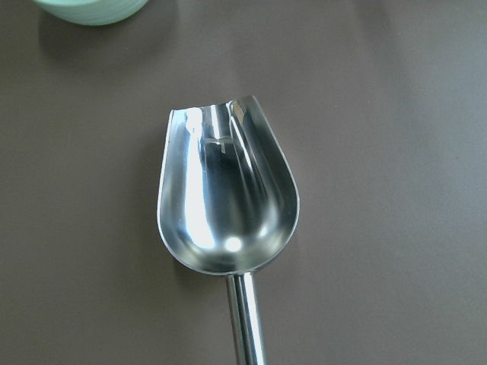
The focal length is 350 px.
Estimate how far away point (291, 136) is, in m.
0.288
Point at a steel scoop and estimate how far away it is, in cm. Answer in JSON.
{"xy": [229, 201], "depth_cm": 25.6}
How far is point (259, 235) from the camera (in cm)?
24.8
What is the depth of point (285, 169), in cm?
25.4
